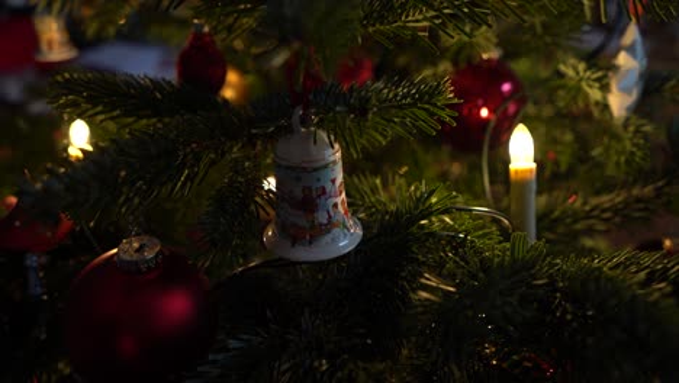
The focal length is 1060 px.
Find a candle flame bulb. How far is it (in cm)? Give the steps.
Pixel: (521, 145)
Edges: (520, 124), (521, 163)
Apparent size = √((521 - 520)² + (163 - 124)²) = 39 px
Actual size ≈ 2.4 cm
Distance from the camera = focal length × actual size / apparent size = 1060 × 2.4 / 39 = 65.2 cm
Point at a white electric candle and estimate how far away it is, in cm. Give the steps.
Pixel: (523, 182)
Edges: (520, 124), (530, 241)
Apparent size = √((530 - 520)² + (241 - 124)²) = 117 px
Actual size ≈ 7.3 cm
Distance from the camera = focal length × actual size / apparent size = 1060 × 7.3 / 117 = 66.1 cm
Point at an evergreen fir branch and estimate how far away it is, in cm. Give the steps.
Pixel: (129, 173)
Edges: (25, 196), (240, 141)
Apparent size = √((240 - 25)² + (196 - 141)²) = 222 px
Actual size ≈ 11.6 cm
Distance from the camera = focal length × actual size / apparent size = 1060 × 11.6 / 222 = 55.4 cm
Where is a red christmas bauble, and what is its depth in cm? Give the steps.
Pixel: (483, 105)
Edges: (466, 150), (501, 61)
Apparent size = √((501 - 466)² + (150 - 61)²) = 96 px
Actual size ≈ 6.9 cm
Distance from the camera = focal length × actual size / apparent size = 1060 × 6.9 / 96 = 76.2 cm
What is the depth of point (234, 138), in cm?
58.5
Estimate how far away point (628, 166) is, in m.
0.743
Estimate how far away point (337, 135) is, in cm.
56.9
